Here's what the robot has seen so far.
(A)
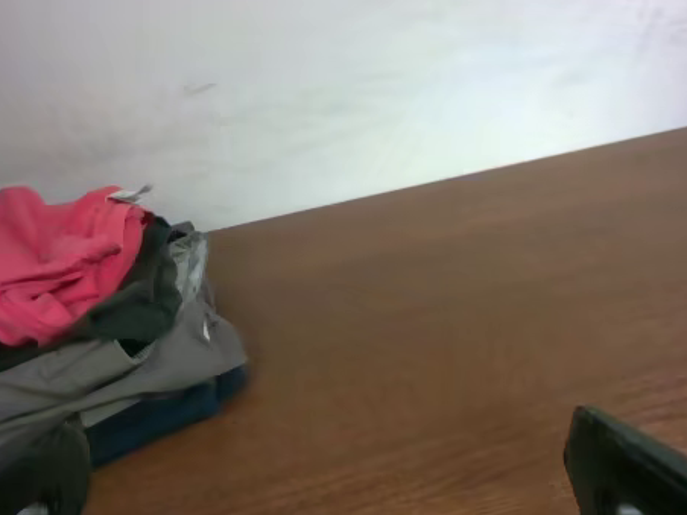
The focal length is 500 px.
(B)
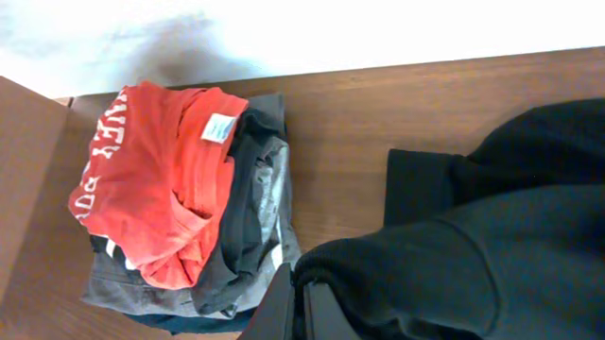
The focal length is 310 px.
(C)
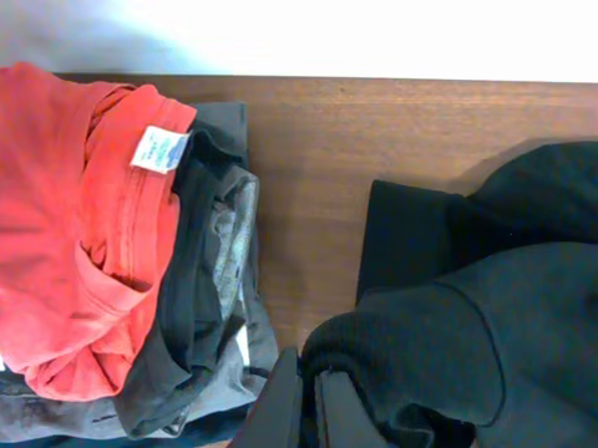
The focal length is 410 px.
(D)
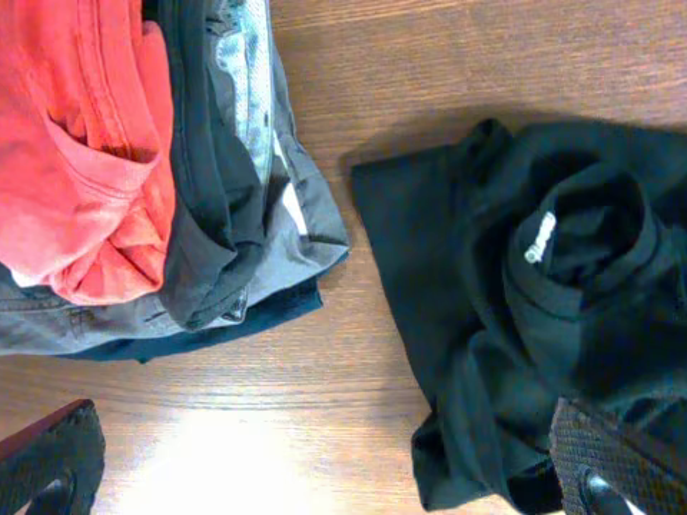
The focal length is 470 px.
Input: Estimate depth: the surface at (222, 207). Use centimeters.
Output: ~25.9cm
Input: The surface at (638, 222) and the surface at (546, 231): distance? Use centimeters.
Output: ~5.5cm
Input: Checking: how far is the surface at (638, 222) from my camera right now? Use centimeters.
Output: ~26.7cm
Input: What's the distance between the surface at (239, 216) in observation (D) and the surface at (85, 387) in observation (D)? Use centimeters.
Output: ~23.3cm
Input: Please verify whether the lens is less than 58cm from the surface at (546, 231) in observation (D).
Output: yes
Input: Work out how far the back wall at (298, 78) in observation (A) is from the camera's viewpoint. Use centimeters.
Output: ~55.7cm
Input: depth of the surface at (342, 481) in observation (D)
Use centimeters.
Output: ~35.2cm
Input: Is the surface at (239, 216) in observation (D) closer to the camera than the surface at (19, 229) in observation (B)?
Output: yes
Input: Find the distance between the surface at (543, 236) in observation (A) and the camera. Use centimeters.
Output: ~48.0cm
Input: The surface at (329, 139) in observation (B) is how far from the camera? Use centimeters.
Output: ~40.9cm
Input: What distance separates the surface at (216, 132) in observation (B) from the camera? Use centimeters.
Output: ~33.0cm
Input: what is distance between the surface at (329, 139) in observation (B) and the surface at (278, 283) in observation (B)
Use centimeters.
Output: ~34.1cm
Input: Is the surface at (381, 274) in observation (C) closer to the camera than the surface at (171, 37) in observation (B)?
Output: yes
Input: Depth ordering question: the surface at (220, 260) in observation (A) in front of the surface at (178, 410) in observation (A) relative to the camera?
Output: no
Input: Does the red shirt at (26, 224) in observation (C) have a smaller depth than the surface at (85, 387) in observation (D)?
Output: yes
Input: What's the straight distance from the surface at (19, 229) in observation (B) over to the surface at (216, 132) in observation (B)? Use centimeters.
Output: ~47.4cm
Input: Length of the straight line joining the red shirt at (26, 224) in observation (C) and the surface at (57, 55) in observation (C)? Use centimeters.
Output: ~23.3cm
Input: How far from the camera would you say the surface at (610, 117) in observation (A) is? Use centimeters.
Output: ~64.7cm
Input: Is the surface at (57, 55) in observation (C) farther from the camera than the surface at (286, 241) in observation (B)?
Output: yes
